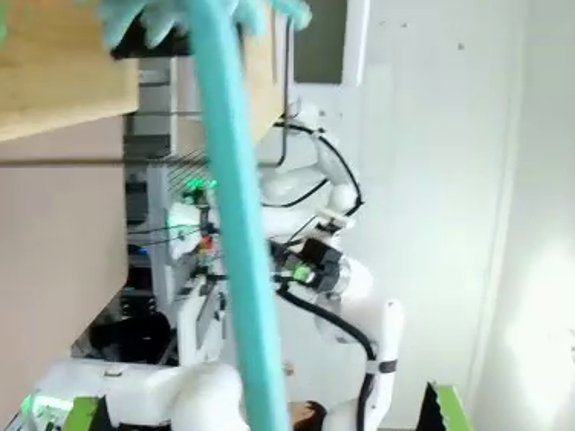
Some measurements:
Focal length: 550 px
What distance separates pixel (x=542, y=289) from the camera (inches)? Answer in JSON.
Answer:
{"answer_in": 119.6}
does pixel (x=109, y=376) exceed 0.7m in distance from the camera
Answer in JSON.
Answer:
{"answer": true}
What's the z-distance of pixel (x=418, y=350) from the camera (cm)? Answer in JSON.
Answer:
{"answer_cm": 398.3}
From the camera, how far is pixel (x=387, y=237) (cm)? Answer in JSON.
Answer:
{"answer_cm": 378.9}
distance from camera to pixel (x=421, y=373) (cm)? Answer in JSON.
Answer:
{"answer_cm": 402.9}
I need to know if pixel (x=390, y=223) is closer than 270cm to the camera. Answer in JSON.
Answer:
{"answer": false}
